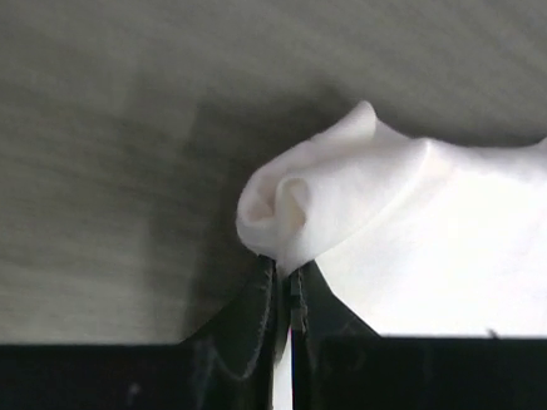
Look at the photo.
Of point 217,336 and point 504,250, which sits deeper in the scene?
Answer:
point 504,250
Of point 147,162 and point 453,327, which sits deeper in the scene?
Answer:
point 453,327
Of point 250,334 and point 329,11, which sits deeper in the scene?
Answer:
point 329,11
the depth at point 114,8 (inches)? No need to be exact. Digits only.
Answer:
6
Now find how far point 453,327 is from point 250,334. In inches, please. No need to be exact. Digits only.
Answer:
8
